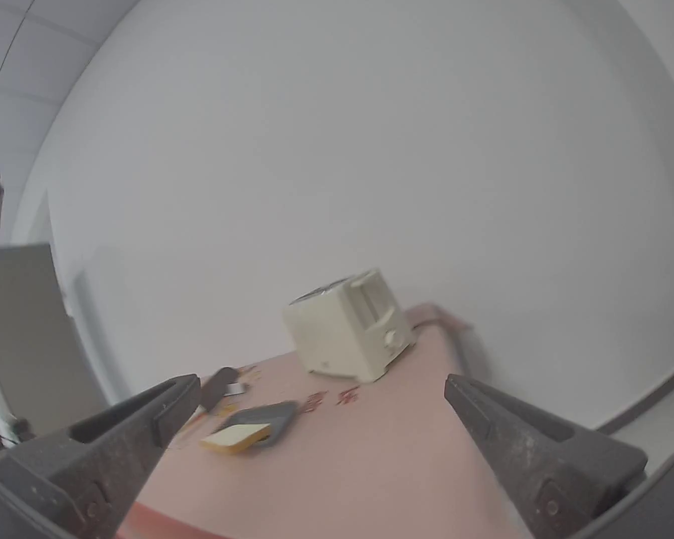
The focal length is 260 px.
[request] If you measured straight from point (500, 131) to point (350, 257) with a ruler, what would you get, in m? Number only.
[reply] 0.429
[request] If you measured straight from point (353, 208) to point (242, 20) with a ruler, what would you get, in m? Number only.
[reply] 0.758
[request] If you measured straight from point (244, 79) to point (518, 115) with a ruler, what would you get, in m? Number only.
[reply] 0.713
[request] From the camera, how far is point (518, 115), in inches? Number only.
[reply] 16.9
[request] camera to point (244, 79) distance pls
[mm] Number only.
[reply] 609
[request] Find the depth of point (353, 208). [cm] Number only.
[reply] 56.9
